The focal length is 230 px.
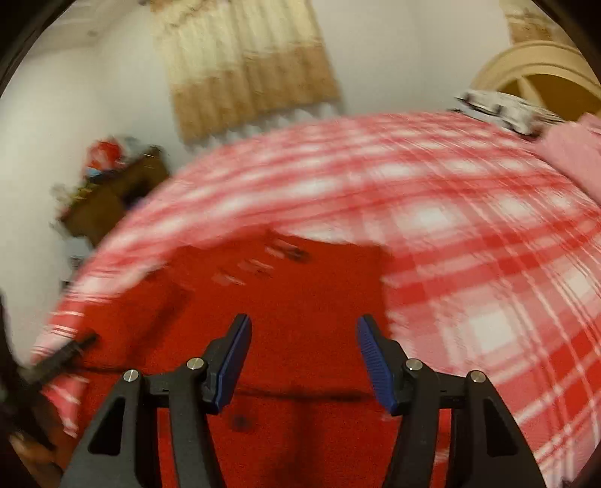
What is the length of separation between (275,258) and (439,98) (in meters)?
2.471

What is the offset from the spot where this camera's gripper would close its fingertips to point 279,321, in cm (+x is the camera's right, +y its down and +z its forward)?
(-2.2, 2.5, 8.1)

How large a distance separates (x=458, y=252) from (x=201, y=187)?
66.8cm

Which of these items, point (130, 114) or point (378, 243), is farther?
point (130, 114)

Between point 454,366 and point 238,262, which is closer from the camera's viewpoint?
point 454,366

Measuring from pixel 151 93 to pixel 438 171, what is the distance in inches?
109.92

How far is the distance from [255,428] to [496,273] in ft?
0.910

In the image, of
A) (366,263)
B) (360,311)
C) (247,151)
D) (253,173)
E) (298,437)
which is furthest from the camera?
(247,151)

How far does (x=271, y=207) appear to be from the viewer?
0.397 meters

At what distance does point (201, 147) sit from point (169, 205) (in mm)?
1934

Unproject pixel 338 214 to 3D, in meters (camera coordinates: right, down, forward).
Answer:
(0.055, -0.062, 0.332)

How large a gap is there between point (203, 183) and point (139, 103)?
236.2cm

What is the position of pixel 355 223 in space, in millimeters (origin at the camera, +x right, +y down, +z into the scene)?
(75, -46, 308)

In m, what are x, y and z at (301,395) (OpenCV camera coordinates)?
(0.000, 0.105, 0.150)

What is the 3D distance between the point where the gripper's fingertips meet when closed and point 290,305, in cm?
9.5

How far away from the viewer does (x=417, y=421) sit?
47mm

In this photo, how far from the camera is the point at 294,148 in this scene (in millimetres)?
723

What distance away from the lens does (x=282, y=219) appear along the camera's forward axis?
0.353m

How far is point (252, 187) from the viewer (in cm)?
49.8

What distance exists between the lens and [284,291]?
0.239m

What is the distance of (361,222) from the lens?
30.6 centimetres

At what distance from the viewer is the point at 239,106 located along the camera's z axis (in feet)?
5.745

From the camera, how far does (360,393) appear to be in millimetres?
142

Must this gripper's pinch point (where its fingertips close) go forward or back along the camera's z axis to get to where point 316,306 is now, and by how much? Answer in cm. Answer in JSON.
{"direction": "forward", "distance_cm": 8.6}

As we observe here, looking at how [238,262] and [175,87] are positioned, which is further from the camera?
[175,87]

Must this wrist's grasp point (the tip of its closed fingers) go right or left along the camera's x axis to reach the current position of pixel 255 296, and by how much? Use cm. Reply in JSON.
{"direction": "left", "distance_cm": 5.1}

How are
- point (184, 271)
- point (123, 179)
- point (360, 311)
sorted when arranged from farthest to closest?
1. point (123, 179)
2. point (184, 271)
3. point (360, 311)
